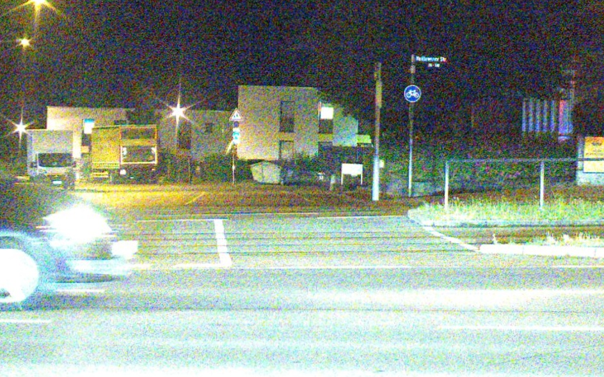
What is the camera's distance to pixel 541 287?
68.0ft

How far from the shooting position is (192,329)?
55.3ft

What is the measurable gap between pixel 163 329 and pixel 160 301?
2491mm

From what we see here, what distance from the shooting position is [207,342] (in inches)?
624

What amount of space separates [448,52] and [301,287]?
37826mm

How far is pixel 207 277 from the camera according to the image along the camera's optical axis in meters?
22.4

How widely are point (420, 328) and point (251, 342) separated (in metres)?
1.72

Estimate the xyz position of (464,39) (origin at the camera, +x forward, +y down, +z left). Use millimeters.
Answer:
(58078, -3941, -4301)

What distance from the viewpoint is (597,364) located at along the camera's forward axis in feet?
48.5

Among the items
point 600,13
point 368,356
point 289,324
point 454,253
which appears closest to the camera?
point 368,356

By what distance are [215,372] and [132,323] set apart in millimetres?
3244

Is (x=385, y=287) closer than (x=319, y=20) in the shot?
Yes

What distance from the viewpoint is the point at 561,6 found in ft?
190

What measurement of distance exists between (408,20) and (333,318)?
135 feet

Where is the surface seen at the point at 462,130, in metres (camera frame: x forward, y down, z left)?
(67.11, -1.75, -4.92)

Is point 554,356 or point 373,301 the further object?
point 373,301

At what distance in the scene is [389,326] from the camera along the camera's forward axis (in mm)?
17331

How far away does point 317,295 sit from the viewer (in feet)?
65.8

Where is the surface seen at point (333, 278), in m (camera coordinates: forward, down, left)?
(22.10, 0.90, -0.32)

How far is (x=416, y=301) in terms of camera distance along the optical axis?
63.6 feet

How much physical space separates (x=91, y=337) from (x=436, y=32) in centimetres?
4241

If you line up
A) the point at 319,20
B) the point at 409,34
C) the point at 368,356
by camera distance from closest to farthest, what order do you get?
1. the point at 368,356
2. the point at 409,34
3. the point at 319,20
